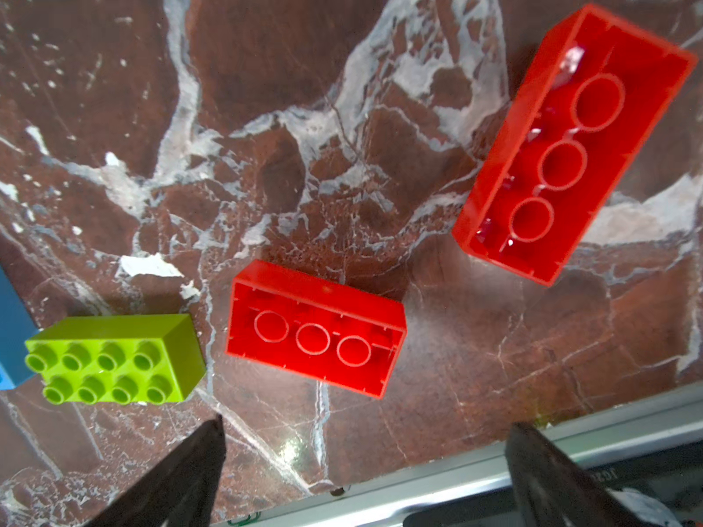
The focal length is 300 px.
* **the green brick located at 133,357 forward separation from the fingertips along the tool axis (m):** 0.03
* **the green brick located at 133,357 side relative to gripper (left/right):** left
